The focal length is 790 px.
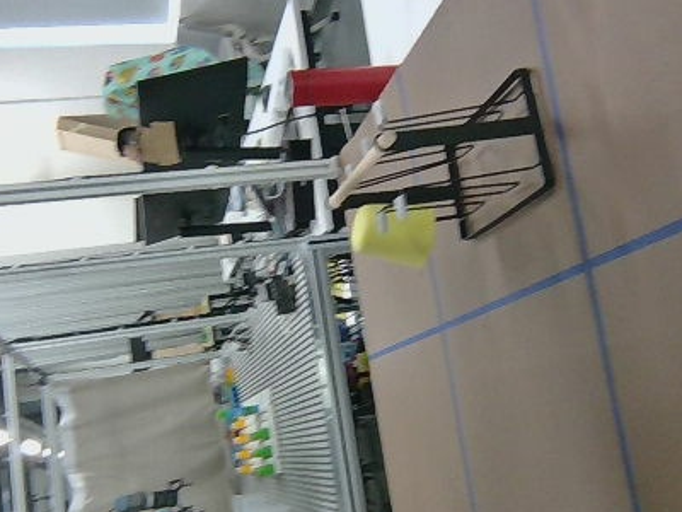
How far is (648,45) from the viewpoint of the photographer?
56.2cm

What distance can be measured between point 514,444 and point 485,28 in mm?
412

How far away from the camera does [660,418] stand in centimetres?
59.7

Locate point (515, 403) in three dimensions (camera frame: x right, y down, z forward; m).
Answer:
(0.175, 0.148, 0.779)

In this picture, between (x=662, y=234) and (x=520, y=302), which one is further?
(x=520, y=302)

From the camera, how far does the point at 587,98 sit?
62.9 cm

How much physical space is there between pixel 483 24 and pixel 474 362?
0.347 metres

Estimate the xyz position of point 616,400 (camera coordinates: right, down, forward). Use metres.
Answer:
(0.228, 0.120, 0.641)

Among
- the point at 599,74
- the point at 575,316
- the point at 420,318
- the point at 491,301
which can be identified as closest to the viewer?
the point at 599,74

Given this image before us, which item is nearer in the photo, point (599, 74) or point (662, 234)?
point (662, 234)

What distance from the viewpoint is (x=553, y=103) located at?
0.669 metres

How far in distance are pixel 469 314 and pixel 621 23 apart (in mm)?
358

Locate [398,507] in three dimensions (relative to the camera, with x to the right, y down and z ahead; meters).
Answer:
(0.079, 0.349, 1.078)

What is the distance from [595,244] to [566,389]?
0.470ft

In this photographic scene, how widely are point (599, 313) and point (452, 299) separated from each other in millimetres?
243

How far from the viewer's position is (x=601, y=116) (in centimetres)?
61.7

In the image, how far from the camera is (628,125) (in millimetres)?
591

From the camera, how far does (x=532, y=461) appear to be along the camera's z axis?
30.12 inches

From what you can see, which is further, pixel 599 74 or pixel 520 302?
pixel 520 302

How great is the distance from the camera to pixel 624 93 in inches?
23.18

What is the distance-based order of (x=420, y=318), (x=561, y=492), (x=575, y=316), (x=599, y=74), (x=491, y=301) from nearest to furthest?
(x=599, y=74) → (x=575, y=316) → (x=561, y=492) → (x=491, y=301) → (x=420, y=318)

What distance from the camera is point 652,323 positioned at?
0.592 m

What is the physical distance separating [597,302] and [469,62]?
0.282m
